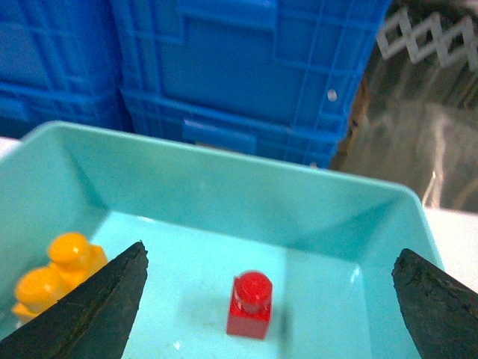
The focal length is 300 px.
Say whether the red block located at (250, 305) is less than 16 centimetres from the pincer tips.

Yes.

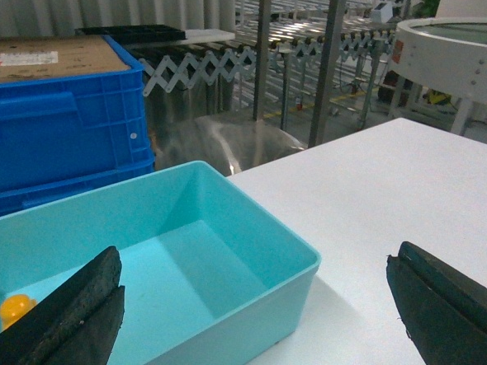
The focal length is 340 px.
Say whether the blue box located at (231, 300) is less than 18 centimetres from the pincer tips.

No.

